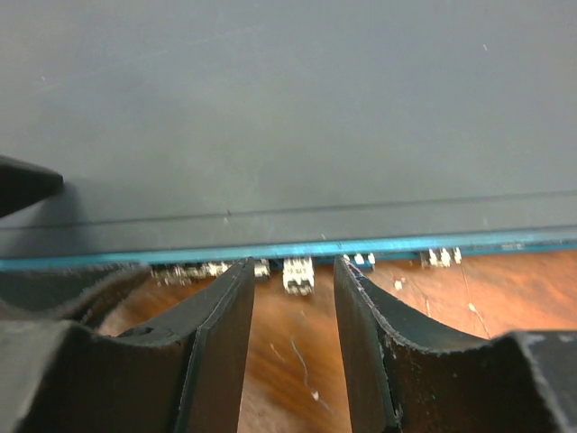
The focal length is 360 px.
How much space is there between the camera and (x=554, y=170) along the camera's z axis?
0.161m

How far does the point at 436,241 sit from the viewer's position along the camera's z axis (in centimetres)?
15.6

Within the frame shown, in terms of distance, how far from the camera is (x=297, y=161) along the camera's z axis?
0.569 feet

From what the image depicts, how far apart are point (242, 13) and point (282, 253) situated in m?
0.142

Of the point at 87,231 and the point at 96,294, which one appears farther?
the point at 87,231

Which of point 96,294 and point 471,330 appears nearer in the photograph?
point 96,294

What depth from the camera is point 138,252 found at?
16.8 centimetres

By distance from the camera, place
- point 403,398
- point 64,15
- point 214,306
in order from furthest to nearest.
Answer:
point 64,15, point 214,306, point 403,398

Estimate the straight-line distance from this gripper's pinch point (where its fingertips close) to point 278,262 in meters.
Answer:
0.039

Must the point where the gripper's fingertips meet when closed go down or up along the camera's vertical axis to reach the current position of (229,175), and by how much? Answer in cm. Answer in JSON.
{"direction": "up", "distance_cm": 4.1}

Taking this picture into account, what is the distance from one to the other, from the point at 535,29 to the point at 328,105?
115mm

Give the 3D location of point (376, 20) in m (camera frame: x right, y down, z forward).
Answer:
(0.044, -0.111, 0.193)

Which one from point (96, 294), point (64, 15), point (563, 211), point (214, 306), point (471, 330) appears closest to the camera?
point (214, 306)

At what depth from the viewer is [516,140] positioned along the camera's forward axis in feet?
0.546

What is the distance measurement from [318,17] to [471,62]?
0.281ft

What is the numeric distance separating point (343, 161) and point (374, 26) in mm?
82

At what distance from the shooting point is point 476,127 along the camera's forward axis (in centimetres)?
17.0

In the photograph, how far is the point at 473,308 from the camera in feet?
0.611

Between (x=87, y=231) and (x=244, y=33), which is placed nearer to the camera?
(x=87, y=231)

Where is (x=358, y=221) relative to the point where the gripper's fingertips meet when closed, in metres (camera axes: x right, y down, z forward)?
(0.030, -0.018, 0.013)

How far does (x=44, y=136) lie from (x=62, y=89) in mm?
30

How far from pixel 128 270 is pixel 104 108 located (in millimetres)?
101

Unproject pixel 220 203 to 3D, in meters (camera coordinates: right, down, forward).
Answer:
(-0.036, -0.009, 0.171)

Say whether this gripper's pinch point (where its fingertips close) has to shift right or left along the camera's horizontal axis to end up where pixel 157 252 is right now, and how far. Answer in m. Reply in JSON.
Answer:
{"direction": "left", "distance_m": 0.064}

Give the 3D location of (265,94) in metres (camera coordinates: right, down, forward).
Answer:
(-0.016, -0.067, 0.186)

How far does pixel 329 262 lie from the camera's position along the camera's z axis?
0.200 meters

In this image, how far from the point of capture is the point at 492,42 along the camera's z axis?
18.2 centimetres
